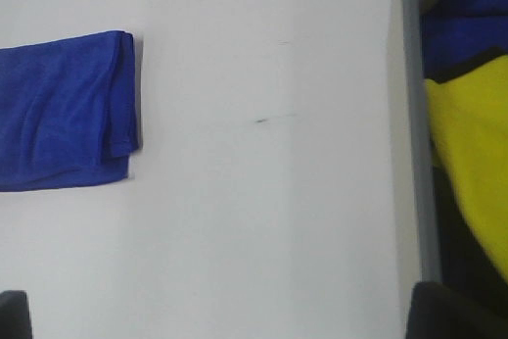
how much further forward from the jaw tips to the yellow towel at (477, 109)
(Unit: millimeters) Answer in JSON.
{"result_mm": 251}
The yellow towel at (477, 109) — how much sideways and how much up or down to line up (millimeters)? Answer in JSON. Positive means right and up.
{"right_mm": 194, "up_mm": 2}
